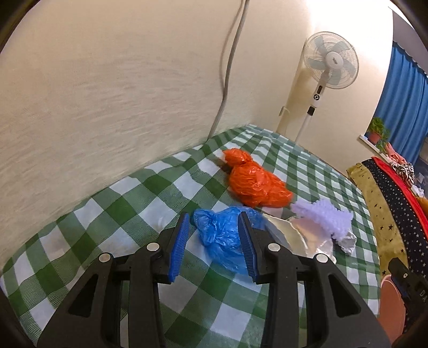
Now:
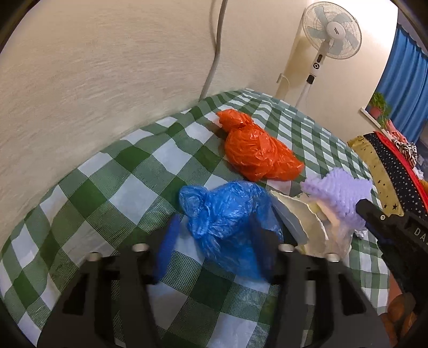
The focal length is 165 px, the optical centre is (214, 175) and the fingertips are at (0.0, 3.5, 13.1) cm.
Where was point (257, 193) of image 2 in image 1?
[253, 215]
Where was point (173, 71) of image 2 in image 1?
[188, 113]
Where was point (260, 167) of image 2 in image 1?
[256, 196]
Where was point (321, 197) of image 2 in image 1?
[307, 216]
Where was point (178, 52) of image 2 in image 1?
[192, 97]
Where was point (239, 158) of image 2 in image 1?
[240, 189]
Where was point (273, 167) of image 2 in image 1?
[267, 197]
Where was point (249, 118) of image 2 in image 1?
[250, 156]
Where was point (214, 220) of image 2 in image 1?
[219, 233]
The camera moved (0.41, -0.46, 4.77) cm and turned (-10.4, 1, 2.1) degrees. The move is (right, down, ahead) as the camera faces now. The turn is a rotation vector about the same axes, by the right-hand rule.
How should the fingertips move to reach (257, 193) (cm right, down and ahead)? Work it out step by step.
In image 1: (253, 215)
Lens distortion: too large to triangulate
Depth: about 13.9 cm
Right of the camera = (x - centre x) * depth / focal length = (257 - 214) * 13.9 / 165 = 3.6 cm
Down from the camera = (y - centre y) * depth / focal length = (193 - 175) * 13.9 / 165 = 1.5 cm
From the fingertips = (right, down, depth) - fingertips = (3.6, 1.5, 13.9) - (0.0, 3.5, 13.1) = (3.6, -2.0, 0.8) cm
Is that point where the fingertips would close? maybe
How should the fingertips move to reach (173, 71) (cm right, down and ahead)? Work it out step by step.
In image 1: (188, 113)
Lens distortion: too large to triangulate
Depth: about 18.0 cm
Right of the camera: about -5.3 cm
Down from the camera: about -13.5 cm
From the fingertips = (right, down, depth) - fingertips = (-5.3, -13.5, 18.0) - (0.0, 3.5, 13.1) = (-5.3, -17.0, 4.9) cm
Is that point where the fingertips would close? no
